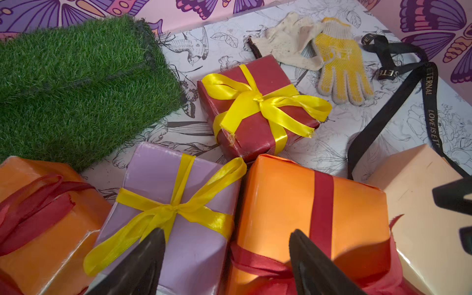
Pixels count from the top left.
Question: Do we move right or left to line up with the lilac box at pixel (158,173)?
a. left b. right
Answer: a.

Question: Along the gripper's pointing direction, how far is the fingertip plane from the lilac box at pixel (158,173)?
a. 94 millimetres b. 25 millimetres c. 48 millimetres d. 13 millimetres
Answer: a.

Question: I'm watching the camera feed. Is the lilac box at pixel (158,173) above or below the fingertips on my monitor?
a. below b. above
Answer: b.

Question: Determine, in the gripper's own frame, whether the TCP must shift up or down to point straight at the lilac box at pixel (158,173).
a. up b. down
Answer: b.

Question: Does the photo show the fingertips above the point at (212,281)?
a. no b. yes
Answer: b.

